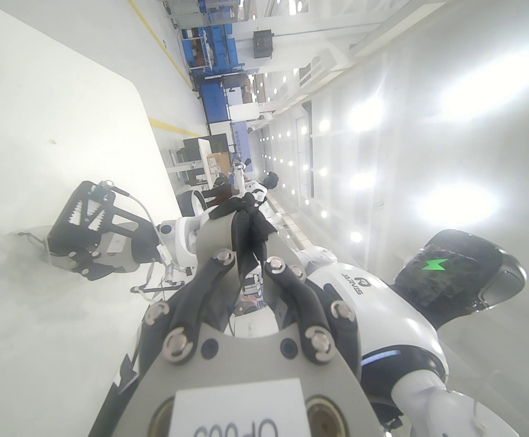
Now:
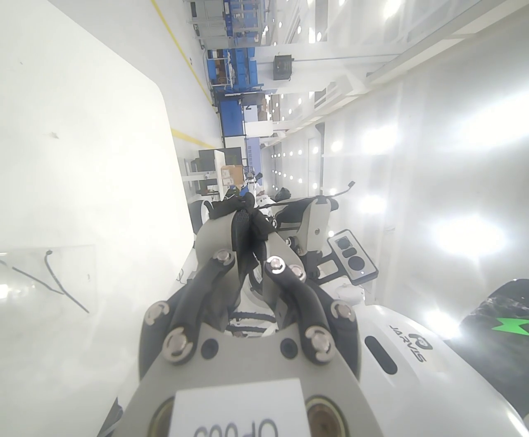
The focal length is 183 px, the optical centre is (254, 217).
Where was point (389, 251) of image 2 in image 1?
[379, 225]
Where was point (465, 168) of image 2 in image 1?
[447, 138]
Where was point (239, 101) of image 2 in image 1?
[220, 83]
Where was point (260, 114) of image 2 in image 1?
[245, 96]
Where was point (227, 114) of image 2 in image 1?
[209, 99]
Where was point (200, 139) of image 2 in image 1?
[183, 127]
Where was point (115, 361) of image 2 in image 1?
[127, 321]
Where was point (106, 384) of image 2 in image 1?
[122, 337]
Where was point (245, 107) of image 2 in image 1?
[228, 90]
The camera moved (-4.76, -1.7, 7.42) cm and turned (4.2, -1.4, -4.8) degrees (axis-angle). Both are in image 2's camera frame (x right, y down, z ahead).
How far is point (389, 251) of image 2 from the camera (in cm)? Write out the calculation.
Match in image 1: (379, 225)
Lens distortion: small
Without the rotation = (379, 225) rotated by (-4.2, 1.4, 4.8) degrees = (385, 250)
Parallax in x = 385 - 389 = -4 px, too small to triangulate
Depth ≈ 438.5 cm
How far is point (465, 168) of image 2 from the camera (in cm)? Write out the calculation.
Match in image 1: (447, 138)
Lens distortion: small
Without the rotation = (447, 138) rotated by (-4.2, 1.4, 4.8) degrees = (457, 168)
Parallax in x = 457 - 465 = -8 px, too small to triangulate
Depth ≈ 307.0 cm
